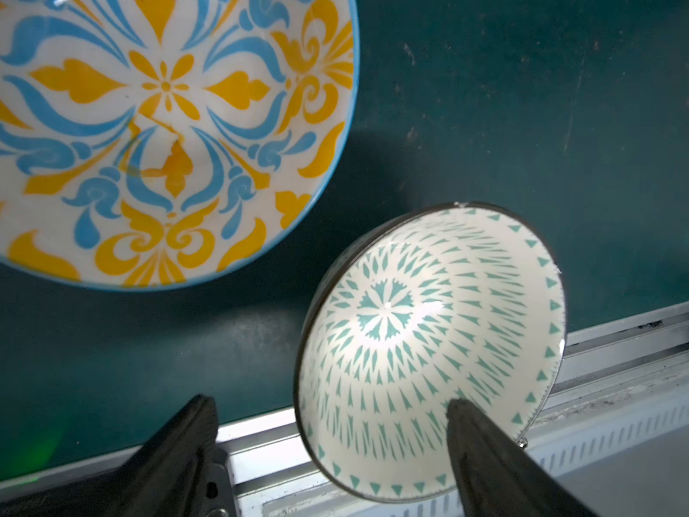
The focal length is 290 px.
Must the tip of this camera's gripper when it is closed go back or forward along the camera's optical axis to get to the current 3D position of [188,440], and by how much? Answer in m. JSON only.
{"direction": "back", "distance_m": 0.017}

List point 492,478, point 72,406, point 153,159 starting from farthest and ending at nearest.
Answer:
point 72,406 → point 153,159 → point 492,478

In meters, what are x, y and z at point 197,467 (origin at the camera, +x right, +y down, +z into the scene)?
(-0.043, 0.057, 0.085)

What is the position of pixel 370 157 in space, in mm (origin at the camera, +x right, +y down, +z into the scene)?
(13, -47, 145)

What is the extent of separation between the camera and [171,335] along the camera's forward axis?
0.449ft

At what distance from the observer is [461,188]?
0.533 feet

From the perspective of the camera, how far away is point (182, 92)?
0.106 meters

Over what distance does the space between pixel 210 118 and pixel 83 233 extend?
5.9 centimetres

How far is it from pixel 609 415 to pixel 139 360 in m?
0.351

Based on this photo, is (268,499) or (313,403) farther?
(268,499)

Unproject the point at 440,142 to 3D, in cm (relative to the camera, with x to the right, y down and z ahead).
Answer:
(5.0, -5.7, 15.3)

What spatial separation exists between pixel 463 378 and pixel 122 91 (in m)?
0.189

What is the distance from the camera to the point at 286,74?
0.103 metres

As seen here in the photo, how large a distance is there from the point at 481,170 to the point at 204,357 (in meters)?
0.174

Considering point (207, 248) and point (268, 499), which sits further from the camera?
point (268, 499)

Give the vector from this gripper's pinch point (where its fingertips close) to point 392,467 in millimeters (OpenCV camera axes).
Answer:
(24, 37, 32)

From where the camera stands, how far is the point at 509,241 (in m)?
0.114

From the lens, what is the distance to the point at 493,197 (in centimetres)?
16.9

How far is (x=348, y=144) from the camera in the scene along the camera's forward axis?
14.0cm

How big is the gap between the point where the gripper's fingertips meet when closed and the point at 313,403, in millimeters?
13

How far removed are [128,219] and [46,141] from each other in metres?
0.034

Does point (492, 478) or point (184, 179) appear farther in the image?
point (184, 179)

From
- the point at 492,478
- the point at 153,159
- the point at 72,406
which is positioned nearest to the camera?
the point at 492,478

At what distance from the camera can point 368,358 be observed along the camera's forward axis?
15.7cm

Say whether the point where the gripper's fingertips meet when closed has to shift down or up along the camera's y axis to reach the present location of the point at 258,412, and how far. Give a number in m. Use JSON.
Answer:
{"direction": "down", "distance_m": 0.032}

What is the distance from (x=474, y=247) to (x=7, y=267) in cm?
19.3

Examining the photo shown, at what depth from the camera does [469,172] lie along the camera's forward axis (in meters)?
0.162
